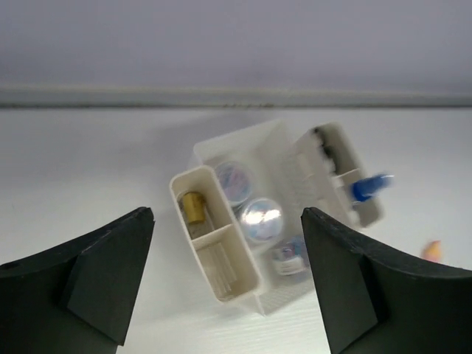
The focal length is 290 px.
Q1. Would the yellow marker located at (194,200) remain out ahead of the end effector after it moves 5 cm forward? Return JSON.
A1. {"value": true}

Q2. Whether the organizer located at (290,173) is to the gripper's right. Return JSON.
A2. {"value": true}

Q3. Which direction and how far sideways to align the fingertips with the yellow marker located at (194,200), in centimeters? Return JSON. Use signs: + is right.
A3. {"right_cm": -4.1}

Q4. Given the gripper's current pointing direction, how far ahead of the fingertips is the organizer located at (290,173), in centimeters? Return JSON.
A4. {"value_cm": 15.8}

